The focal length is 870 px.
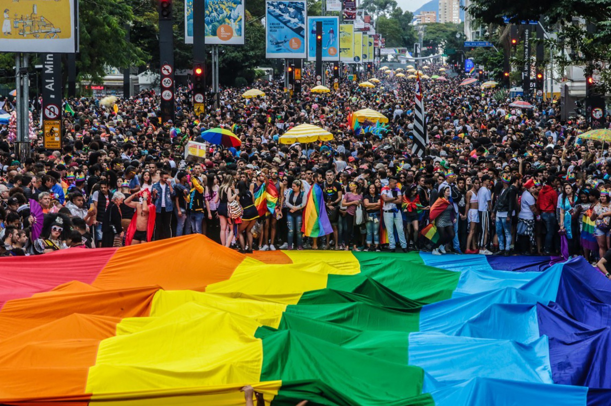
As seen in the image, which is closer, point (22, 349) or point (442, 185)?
point (22, 349)

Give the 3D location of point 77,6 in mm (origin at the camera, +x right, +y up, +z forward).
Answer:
(-5388, 4653, 20625)

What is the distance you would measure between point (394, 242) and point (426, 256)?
99 cm

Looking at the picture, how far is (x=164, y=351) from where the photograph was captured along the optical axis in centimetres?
840

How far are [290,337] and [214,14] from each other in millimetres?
30080

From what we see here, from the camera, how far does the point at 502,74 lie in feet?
214

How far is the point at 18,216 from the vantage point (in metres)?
12.5

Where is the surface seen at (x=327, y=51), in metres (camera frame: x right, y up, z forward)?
(1.50, 10.43, 59.91)

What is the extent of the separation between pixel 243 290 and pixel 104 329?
8.98 feet

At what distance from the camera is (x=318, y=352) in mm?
8234

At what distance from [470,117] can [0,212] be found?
3132 centimetres

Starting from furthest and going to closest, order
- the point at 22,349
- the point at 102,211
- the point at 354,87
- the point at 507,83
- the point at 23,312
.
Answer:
1. the point at 354,87
2. the point at 507,83
3. the point at 102,211
4. the point at 23,312
5. the point at 22,349

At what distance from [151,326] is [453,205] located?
28.7ft

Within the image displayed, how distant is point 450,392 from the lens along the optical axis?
7.80 meters

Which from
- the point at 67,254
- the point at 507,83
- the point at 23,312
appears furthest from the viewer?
the point at 507,83

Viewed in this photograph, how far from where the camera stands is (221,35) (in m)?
36.9

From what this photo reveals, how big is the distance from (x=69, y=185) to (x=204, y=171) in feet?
9.06

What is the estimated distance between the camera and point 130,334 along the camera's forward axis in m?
8.71

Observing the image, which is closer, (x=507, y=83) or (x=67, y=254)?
(x=67, y=254)

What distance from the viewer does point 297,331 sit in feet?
29.6

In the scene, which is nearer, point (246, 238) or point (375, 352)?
point (375, 352)

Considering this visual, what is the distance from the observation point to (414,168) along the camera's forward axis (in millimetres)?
18953

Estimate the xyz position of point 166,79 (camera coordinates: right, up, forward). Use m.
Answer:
(-4.81, 4.31, 30.30)
